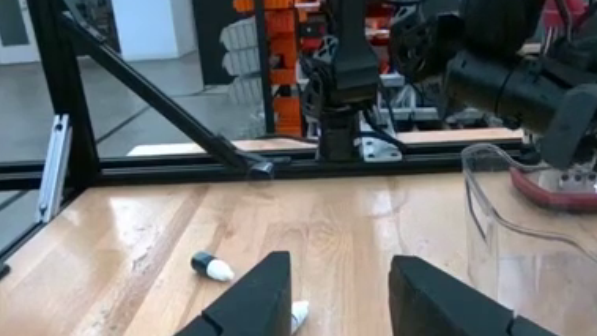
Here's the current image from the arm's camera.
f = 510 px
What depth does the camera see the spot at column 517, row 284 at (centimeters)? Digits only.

34.3

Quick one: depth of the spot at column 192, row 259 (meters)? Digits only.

0.490

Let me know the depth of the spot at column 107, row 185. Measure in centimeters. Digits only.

72.4

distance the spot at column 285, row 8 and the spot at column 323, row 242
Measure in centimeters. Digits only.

220.3

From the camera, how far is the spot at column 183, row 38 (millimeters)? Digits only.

5104

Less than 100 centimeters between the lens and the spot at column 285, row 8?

no

